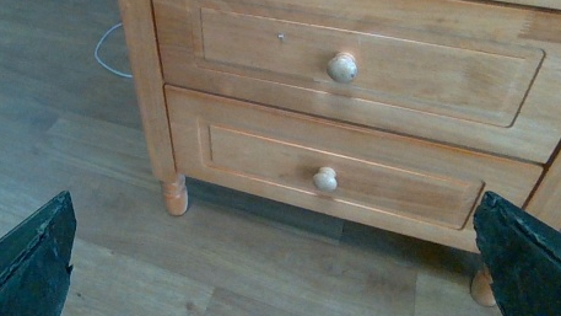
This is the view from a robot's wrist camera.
Operator: How far sideways must you move the gripper to be aligned with the drawer seen at (x=487, y=76), in inches? Roughly is fine. Number only. Use signs: + is left.
Robot: -8
Operator: How far forward is the pale round knob seen at (x=343, y=69), measured from the fingertips along where the gripper points, in inches? Roughly is fine. Number only.
Robot: 12
Operator: Is the pale round knob seen at (x=343, y=69) left or right of the robot hand?
Robot: right
Operator: Compute the distance along the gripper's forward axis from the finger tips to the drawer seen at (x=487, y=76). (in inches) Roughly is fine. Number only.
Robot: 11
